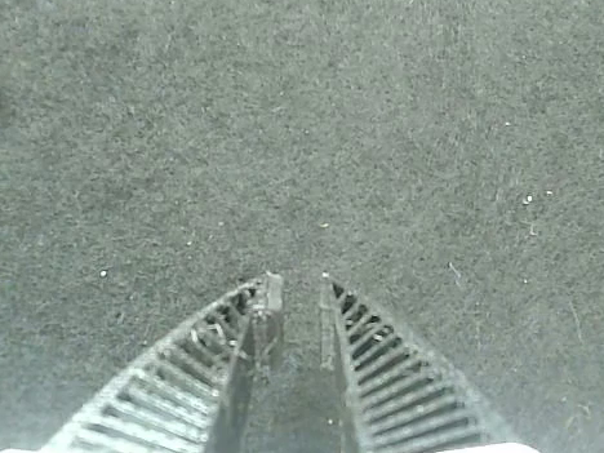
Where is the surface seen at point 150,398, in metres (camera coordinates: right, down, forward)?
(-0.024, 0.027, 0.094)

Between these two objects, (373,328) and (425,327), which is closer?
(373,328)

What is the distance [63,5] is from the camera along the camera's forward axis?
155 mm

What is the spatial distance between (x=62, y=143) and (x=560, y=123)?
0.129 meters

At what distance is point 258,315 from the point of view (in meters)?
0.118

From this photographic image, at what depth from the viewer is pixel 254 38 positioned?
0.153 metres

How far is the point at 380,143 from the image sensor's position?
0.150m

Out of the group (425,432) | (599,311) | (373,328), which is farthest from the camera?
(599,311)

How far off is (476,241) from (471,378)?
1.34 inches

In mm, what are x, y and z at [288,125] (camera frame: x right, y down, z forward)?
(-4, -26, 151)

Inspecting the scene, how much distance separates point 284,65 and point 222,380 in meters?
0.087

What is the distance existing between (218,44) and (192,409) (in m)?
0.098

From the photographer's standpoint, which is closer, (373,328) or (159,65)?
(373,328)

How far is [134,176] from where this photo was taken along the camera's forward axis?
0.494 feet

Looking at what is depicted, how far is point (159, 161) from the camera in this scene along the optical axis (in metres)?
0.151

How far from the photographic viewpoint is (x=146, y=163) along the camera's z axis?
0.495 feet

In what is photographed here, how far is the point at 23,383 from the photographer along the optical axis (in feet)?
0.477

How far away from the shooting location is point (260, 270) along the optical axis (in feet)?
0.486

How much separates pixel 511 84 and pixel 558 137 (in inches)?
0.71

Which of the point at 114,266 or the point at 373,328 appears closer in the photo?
the point at 373,328

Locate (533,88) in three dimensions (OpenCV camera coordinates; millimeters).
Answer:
(60, -36, 151)

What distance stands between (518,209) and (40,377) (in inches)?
4.94

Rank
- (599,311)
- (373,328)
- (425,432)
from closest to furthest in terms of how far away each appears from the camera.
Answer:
(425,432) < (373,328) < (599,311)
